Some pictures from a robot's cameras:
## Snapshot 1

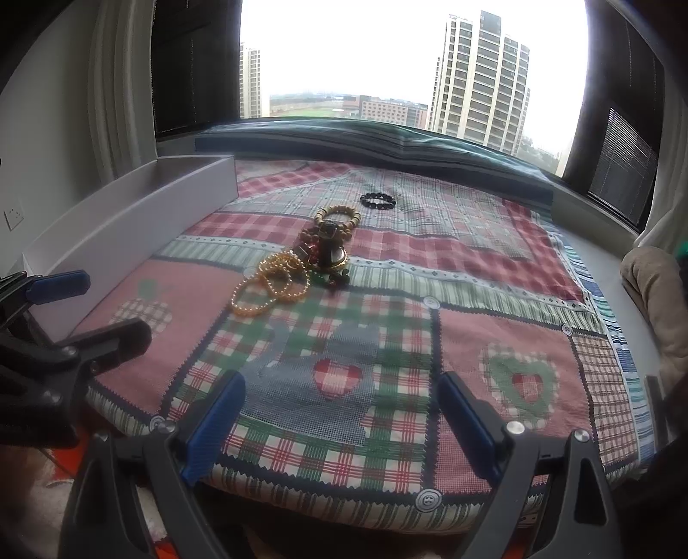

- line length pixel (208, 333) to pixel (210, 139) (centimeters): 78
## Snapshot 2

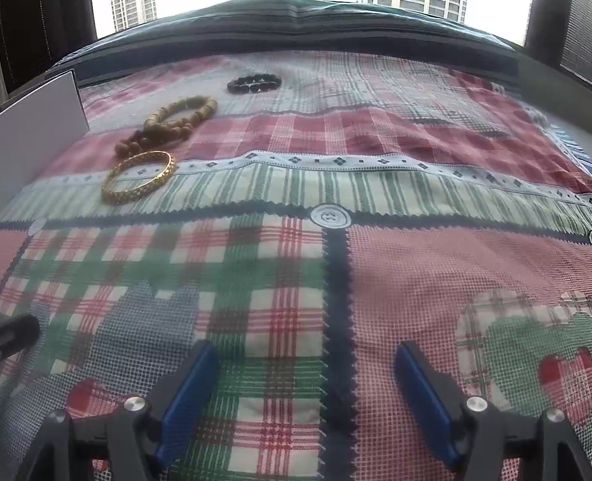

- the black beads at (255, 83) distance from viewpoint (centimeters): 39
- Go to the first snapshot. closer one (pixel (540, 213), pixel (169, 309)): pixel (169, 309)
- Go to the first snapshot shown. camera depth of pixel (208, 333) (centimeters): 27
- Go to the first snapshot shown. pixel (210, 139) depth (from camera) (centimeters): 70
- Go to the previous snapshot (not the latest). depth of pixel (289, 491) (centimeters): 16
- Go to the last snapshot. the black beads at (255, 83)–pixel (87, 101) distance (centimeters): 38
